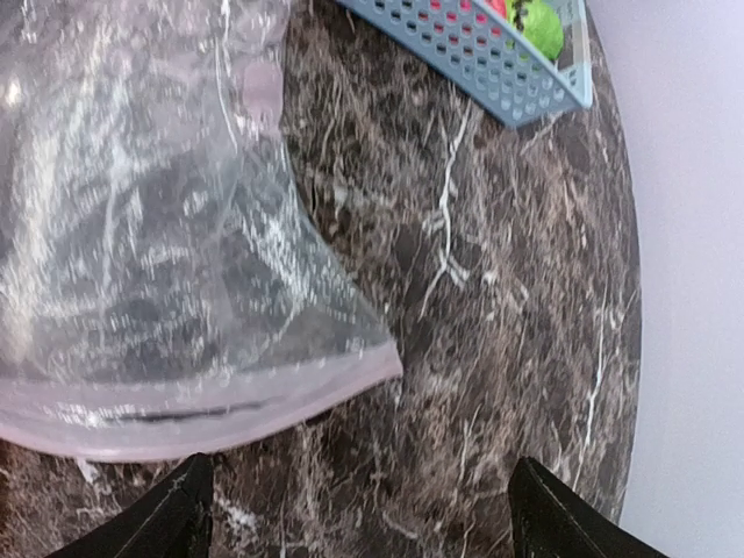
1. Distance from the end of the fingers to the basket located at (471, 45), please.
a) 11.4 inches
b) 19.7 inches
a
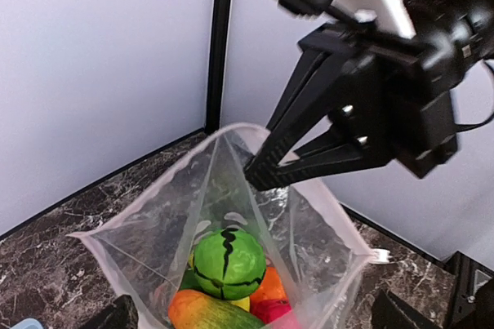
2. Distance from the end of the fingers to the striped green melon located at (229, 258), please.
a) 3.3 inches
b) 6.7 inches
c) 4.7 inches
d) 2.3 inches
b
